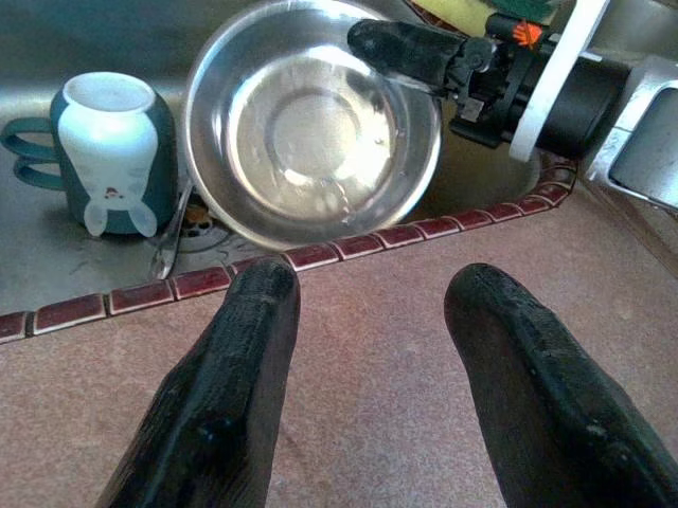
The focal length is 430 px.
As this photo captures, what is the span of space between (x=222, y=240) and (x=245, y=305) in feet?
0.905

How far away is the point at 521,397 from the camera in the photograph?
0.223 ft

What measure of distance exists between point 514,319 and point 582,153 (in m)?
0.161

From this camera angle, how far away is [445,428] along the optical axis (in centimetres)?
13.1

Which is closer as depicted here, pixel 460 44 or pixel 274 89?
pixel 460 44

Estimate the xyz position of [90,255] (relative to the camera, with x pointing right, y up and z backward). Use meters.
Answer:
(-0.180, -0.001, -0.306)

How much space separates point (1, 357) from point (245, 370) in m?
0.093

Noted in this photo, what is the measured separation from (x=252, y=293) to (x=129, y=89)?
0.265 meters

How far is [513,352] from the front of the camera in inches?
2.80

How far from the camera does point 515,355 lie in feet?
0.230

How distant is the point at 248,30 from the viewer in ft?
0.782

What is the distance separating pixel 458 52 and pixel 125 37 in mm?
295

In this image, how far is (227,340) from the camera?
6.8 centimetres

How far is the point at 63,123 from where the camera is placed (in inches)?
10.46

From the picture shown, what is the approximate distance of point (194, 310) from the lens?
135 mm

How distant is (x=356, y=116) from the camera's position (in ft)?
0.876

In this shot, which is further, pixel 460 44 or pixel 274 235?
pixel 274 235

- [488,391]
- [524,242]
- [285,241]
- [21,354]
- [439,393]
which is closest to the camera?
[488,391]

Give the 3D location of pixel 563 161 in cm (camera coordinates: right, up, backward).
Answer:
(12.5, 5.3, -23.9)

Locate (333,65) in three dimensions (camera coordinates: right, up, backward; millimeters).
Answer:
(-5, 116, -259)

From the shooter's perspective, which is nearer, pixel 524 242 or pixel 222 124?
pixel 524 242

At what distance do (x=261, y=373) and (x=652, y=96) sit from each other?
0.620ft

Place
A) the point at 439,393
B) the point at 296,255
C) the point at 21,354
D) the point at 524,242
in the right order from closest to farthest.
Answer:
the point at 21,354 → the point at 439,393 → the point at 296,255 → the point at 524,242
